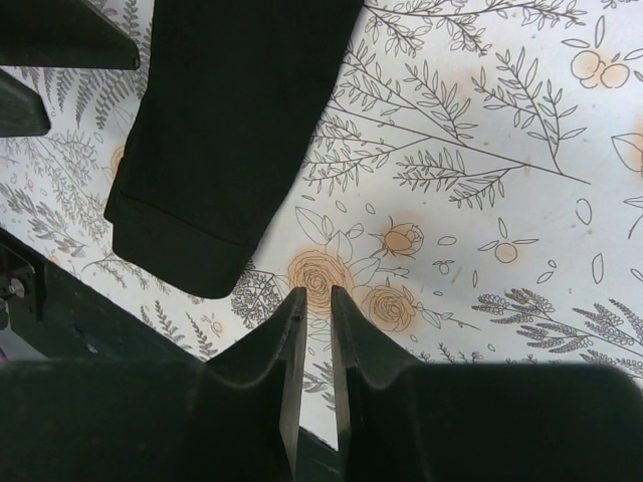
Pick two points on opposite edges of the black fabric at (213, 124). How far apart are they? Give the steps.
True size ≈ 8.6 cm
Opposite edges: (143, 101), (304, 156)
Size in pixels = √((304 − 143)² + (156 − 101)²) = 170 px
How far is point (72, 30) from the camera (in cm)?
18.4
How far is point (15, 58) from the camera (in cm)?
19.1
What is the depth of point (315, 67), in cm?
17.4
